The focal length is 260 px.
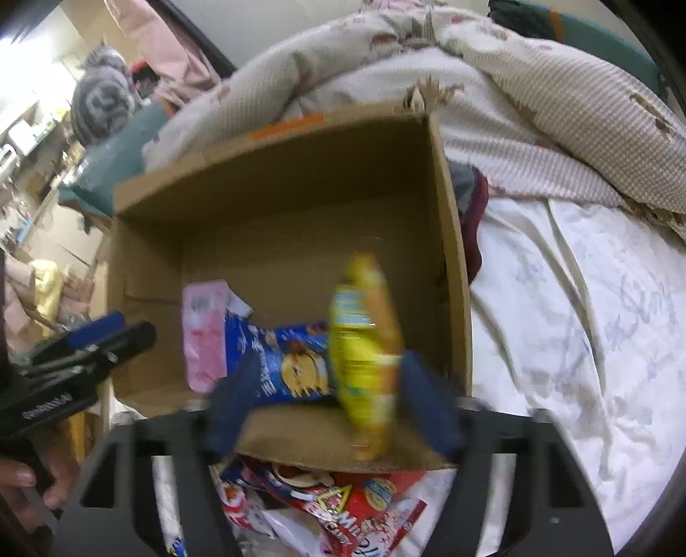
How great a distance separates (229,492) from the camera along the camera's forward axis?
137 mm

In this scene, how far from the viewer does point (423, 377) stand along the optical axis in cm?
9.1

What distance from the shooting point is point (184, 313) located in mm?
241

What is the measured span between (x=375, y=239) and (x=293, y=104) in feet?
1.030

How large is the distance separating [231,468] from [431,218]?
0.229 meters

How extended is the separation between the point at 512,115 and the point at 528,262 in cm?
21.5

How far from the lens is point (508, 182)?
22.3 cm

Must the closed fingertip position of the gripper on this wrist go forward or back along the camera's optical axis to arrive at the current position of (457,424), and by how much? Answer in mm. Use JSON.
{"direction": "back", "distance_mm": 61}

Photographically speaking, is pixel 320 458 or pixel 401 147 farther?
pixel 401 147

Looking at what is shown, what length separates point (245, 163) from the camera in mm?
153

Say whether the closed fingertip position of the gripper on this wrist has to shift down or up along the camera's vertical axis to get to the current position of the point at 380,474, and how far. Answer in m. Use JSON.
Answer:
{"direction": "down", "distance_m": 0.082}

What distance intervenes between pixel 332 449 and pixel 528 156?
34.0cm

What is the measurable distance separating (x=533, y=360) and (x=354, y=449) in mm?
153

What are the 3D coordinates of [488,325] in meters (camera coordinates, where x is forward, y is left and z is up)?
(0.188, -0.128, -0.033)

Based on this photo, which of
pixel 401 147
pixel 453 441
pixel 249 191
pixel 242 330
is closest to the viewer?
pixel 453 441

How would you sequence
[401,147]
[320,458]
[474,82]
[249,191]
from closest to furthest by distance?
[320,458], [401,147], [249,191], [474,82]

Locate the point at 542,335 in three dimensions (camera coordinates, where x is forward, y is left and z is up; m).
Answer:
(0.160, -0.169, -0.040)

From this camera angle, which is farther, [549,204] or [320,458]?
[549,204]

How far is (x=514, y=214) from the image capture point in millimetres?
208

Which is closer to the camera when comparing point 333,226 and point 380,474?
point 380,474

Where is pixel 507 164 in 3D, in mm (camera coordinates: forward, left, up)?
(230, -200, 138)

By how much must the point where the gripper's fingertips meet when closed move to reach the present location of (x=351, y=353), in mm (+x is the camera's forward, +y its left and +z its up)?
(-1, -8, 2)

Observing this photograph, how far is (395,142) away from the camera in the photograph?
0.457 ft

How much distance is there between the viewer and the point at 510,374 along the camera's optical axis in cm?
16.4

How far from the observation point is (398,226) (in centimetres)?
21.1

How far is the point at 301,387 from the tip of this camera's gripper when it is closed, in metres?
0.082

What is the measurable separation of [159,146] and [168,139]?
2.8cm
